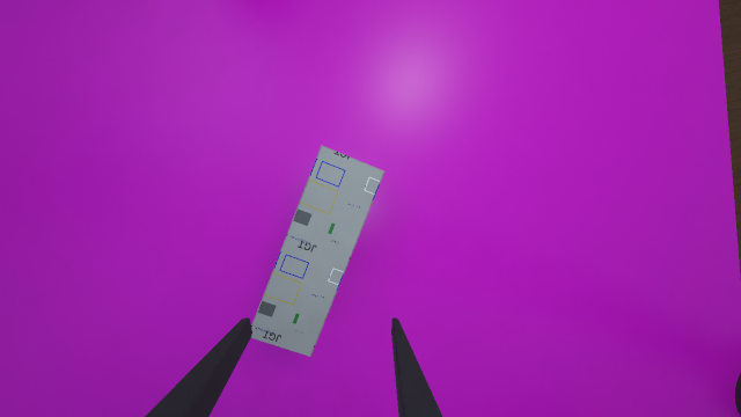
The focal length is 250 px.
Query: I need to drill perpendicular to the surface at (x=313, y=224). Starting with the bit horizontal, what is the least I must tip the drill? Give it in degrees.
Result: 90°
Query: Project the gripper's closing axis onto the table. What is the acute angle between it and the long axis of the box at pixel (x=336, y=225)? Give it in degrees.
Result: 68°
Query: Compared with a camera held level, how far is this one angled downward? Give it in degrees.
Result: 83°
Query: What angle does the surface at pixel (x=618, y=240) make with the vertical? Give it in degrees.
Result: 90°
